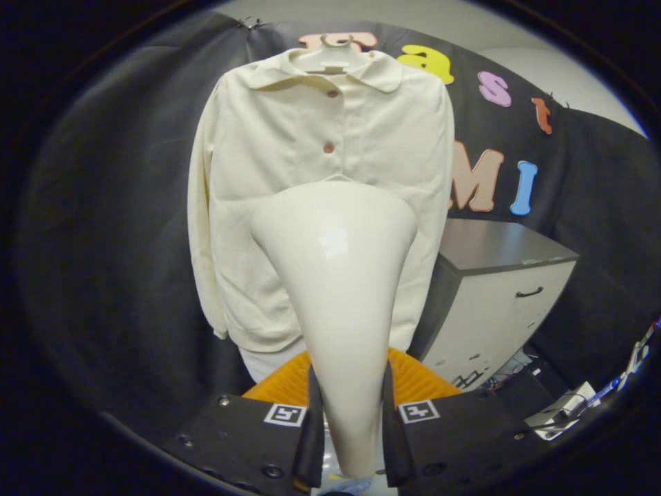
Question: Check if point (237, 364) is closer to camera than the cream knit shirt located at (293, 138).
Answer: no

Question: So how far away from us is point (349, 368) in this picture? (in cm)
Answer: Depth: 9.8 centimetres.

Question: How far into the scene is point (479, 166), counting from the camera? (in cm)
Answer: Around 67.3 centimetres.

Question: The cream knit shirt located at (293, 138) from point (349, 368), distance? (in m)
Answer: Roughly 0.306 metres.

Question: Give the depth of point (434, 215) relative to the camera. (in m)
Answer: Its depth is about 0.318 metres.

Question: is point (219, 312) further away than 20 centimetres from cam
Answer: yes

